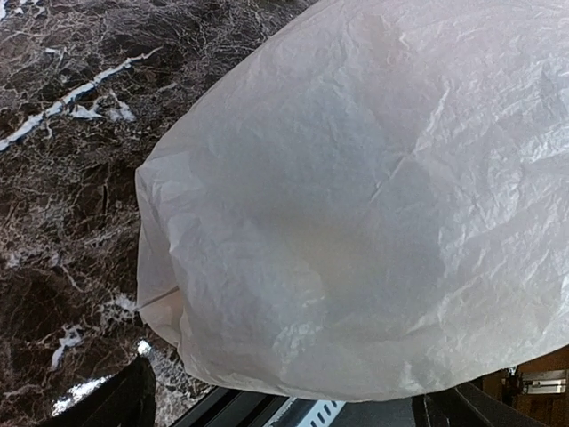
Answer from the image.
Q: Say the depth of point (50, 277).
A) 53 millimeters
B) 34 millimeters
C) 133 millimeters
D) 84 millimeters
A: C)
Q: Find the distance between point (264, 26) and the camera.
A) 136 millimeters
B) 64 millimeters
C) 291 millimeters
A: C)
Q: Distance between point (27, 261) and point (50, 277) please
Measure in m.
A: 0.016 meters
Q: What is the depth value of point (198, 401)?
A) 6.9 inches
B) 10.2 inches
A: A)
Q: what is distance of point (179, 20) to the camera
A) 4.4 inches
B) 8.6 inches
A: B)
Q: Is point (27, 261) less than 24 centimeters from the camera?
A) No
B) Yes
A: B)
